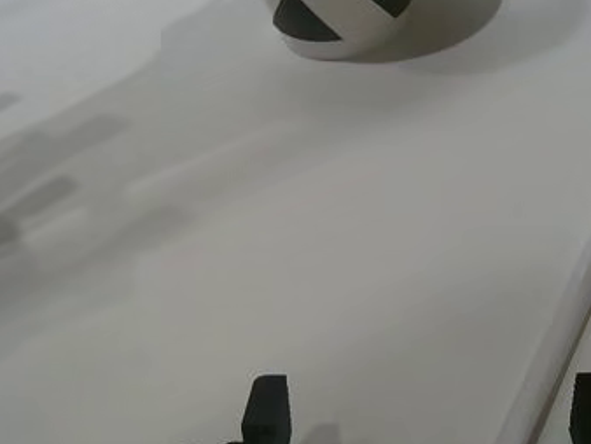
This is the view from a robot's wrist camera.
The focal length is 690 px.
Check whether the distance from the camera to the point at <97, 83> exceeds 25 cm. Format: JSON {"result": true}
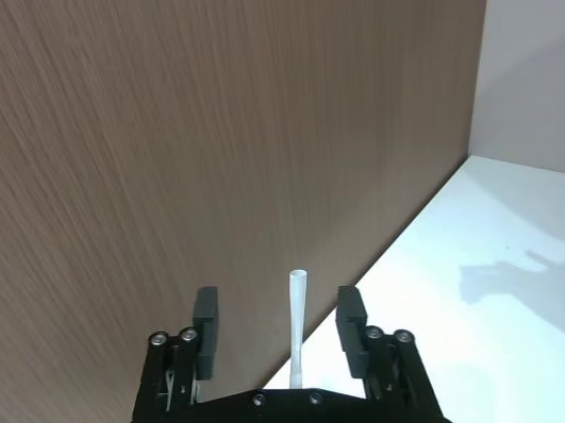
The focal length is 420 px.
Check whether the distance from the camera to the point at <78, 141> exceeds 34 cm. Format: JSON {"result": false}
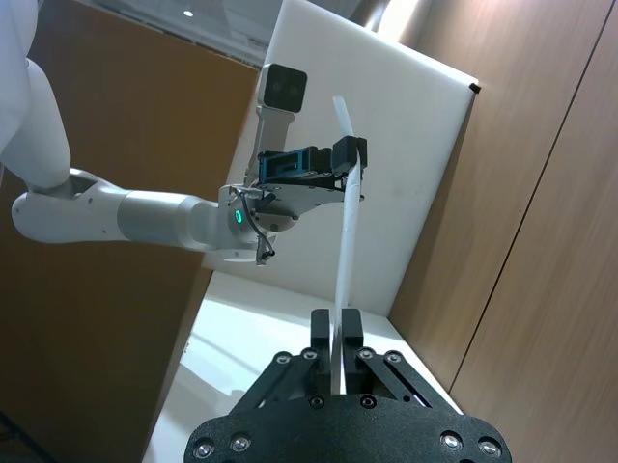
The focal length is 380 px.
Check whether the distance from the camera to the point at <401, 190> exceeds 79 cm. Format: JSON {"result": true}
